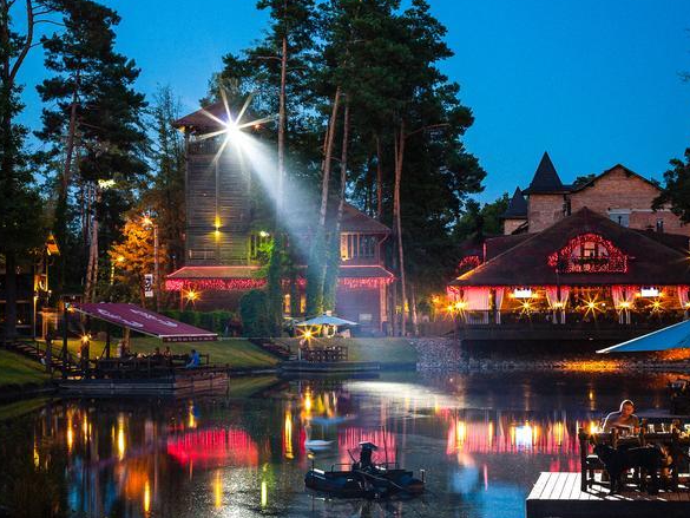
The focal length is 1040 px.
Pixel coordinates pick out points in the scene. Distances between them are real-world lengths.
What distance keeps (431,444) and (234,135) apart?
50.9m

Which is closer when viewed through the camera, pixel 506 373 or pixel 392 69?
pixel 506 373

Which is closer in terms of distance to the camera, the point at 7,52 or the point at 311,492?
the point at 311,492

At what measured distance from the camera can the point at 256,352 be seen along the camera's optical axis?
59.6m

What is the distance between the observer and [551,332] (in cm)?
6149

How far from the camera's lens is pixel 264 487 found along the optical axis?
1969 centimetres

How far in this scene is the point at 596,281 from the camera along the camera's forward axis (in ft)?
216

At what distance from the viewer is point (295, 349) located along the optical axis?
201 feet

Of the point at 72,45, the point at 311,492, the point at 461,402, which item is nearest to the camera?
the point at 311,492

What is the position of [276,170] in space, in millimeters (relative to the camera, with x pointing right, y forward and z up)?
(-4796, 73099, 6179)

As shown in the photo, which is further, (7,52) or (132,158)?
(132,158)

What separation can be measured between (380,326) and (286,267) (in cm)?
1388

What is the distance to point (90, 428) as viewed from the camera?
2951 cm

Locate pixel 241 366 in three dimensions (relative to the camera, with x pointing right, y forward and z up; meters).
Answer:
(-5.47, 54.63, -5.65)

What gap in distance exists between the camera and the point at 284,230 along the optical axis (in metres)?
63.7

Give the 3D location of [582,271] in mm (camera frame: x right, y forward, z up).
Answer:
(15023, 66772, -840)

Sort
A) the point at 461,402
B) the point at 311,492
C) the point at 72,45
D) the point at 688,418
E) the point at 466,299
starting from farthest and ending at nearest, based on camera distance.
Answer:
the point at 466,299
the point at 72,45
the point at 461,402
the point at 688,418
the point at 311,492

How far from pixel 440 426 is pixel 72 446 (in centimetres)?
1071

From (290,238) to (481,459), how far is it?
4247 cm

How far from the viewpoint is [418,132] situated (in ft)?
264

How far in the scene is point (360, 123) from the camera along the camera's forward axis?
70707mm

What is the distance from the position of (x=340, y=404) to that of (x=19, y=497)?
22101 mm

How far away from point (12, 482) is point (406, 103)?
55334 millimetres
